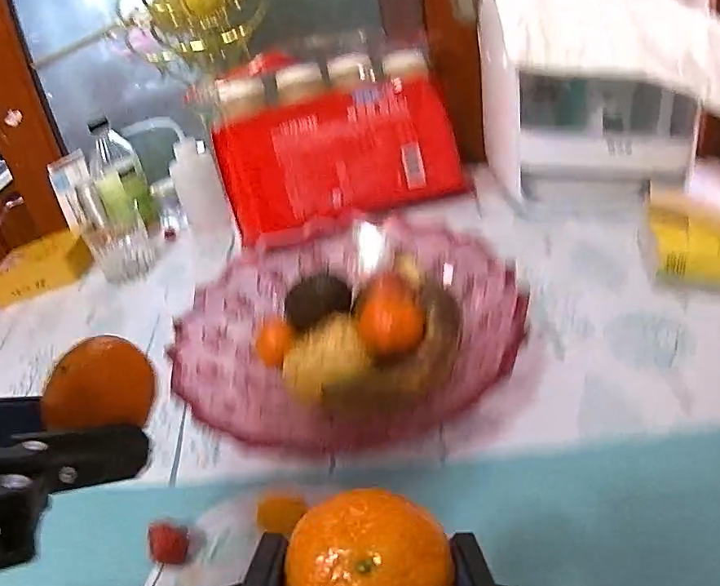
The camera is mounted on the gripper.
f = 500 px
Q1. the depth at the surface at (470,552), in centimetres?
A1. 9.7

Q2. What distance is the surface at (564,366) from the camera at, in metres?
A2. 0.383

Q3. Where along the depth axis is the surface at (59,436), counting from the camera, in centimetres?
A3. 12.0

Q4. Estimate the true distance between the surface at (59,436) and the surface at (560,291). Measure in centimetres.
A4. 44.6

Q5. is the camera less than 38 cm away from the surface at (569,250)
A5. No.

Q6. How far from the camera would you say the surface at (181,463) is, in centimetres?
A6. 35.8

